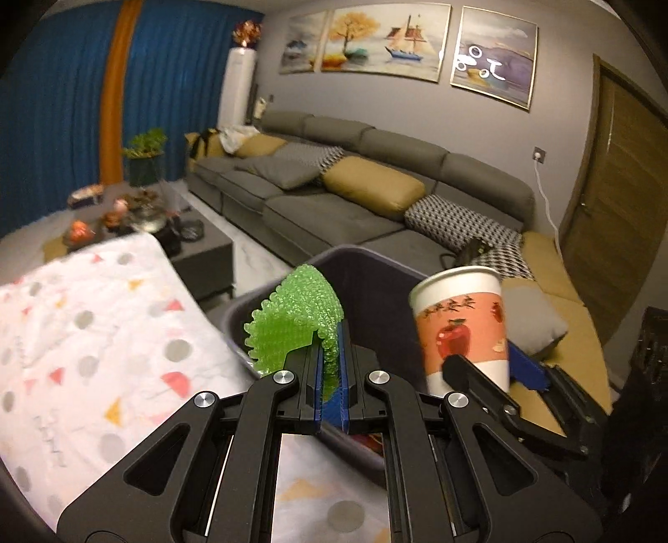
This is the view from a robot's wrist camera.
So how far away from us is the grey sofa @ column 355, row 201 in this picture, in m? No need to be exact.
1.57 m
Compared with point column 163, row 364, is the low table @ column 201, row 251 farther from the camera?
yes
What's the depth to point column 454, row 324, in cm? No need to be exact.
13 cm
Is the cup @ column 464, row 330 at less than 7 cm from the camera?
no
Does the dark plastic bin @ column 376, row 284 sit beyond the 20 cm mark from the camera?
yes
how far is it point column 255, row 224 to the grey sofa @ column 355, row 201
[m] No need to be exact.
0.65 m
